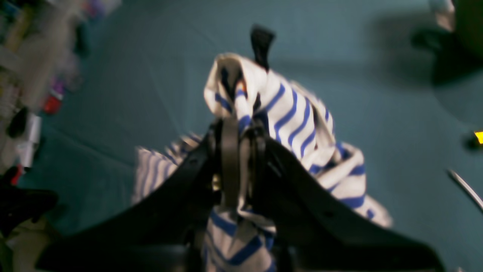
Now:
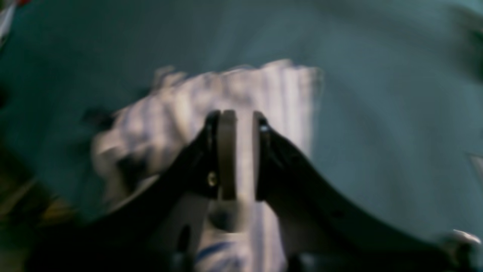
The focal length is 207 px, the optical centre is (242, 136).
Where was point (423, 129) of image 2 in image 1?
[366, 144]
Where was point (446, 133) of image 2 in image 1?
[391, 143]
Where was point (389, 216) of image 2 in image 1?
hidden
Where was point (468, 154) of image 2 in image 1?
[420, 160]
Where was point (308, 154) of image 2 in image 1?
hidden
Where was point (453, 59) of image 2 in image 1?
[382, 68]
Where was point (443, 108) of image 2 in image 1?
[382, 118]
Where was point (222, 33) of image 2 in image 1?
[183, 97]
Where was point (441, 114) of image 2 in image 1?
[381, 124]
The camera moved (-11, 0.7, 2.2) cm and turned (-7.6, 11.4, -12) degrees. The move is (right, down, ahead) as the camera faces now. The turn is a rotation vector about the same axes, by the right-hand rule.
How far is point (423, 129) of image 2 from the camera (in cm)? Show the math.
Match in image 1: (366, 144)
Lens distortion: small
Corrected for the turn = (366, 144) rotated by (7.6, -11.4, 12) degrees = (314, 136)
Disparity in x = 314 − 423 = -109 px
Pixels from centre = 314 − 242 = 72 px
Depth = (focal length × move right − pixels from centre × move ahead) ÷ disparity = (207 × (-11) − 72 × 2.2) ÷ (-109) = (-2277 − 158.4) ÷ (-109) = -2435.4 ÷ (-109) = 22.3 cm
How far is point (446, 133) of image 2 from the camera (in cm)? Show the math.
Match in image 1: (391, 143)
Lens distortion: small
Corrected for the turn = (391, 143) rotated by (7.6, -11.4, 12) degrees = (334, 140)
Disparity in x = 334 − 446 = -112 px
Pixels from centre = 334 − 242 = 92 px
Depth = (focal length × move right − pixels from centre × move ahead) ÷ disparity = (207 × (-11) − 92 × 2.2) ÷ (-112) = (-2277 − 202.4) ÷ (-112) = -2479.4 ÷ (-112) = 22.1 cm
